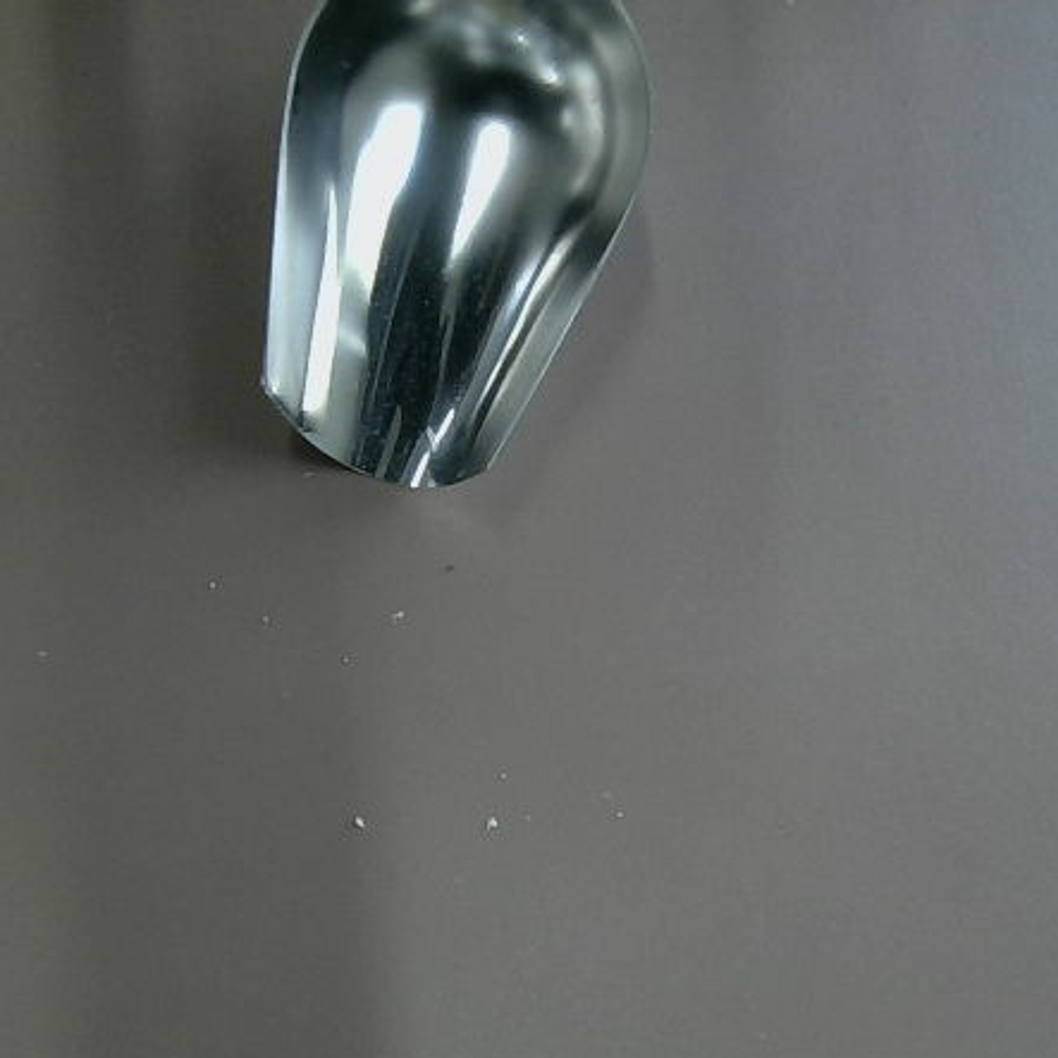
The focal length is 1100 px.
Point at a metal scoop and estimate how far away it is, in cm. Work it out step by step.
Location: (447, 228)
Edges: (274, 227), (607, 251)
Apparent size = √((607 − 274)² + (251 − 227)²) = 334 px
Real size ≈ 9.2 cm
Depth = focal length × real size / apparent size = 1100 × 9.2 / 334 = 30.3 cm
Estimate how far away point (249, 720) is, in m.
0.328
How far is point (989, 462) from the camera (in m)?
0.332
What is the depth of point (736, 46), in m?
0.332
